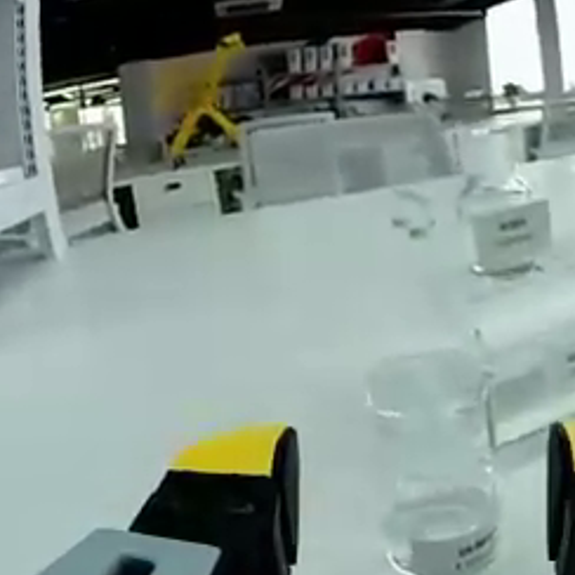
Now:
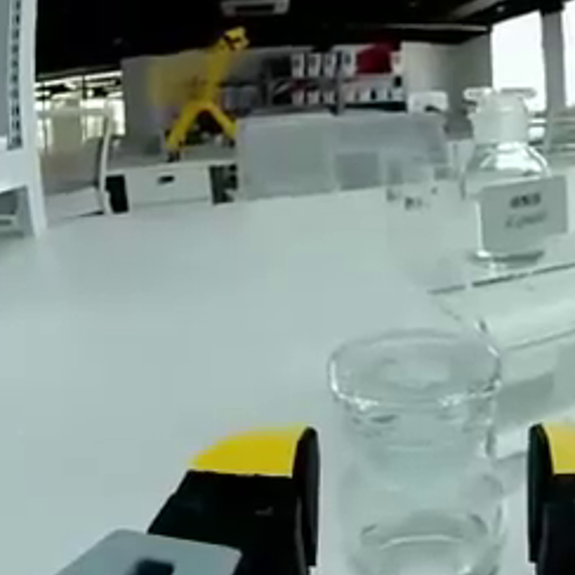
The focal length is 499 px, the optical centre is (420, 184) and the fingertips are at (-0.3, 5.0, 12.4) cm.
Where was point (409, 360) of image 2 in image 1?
[424, 374]
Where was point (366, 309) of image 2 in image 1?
[376, 315]
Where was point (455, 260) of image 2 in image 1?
[454, 275]
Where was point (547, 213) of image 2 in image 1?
[533, 233]
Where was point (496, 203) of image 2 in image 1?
[486, 228]
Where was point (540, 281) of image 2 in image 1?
[529, 290]
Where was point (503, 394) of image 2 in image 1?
[498, 391]
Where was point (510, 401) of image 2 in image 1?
[505, 396]
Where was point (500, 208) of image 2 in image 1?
[490, 232]
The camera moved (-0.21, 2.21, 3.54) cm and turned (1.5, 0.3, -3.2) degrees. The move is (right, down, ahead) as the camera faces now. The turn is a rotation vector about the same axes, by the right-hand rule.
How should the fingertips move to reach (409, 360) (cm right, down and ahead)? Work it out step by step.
In image 1: (424, 374)
Lens distortion: too large to triangulate
Depth ≈ 11.0 cm
Right of the camera ≈ -0.2 cm
Down from the camera ≈ 4.1 cm
Offset = (right, down, depth) - fingertips = (-0.2, 4.1, 11.0) - (-0.3, 5.0, 12.4) = (0.1, -0.9, -1.4) cm
Between the fingers? yes
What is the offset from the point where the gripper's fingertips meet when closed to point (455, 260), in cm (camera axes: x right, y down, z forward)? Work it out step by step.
In image 1: (454, 275)
Lens distortion: small
Corrected for the turn = (454, 275) rotated by (-1.5, -0.3, 3.2) degrees = (446, 290)
Parallax in y = 290 - 260 = 30 px
Pixels from centre = 290 - 184 = 106 px
Depth = (focal length · move down - pixels from centre · move ahead) / parallax = (499 · 2.21 - 106 · 3.54) / 30 = (1102.79 - 375.24) / 30 = 727.55 / 30 = 24.3 cm
Right of the camera = (x - centre x) · depth / focal length = (455 - 420) · 24.3 / 499 = 1.7 cm
Down from the camera = (y - centre y) · depth / focal length = (260 - 184) · 24.3 / 499 = 3.7 cm
Offset = (right, down, depth) - fingertips = (1.7, 3.7, 24.3) - (-0.3, 5.0, 12.4) = (2.0, -1.3, 11.9) cm
Between the fingers? no
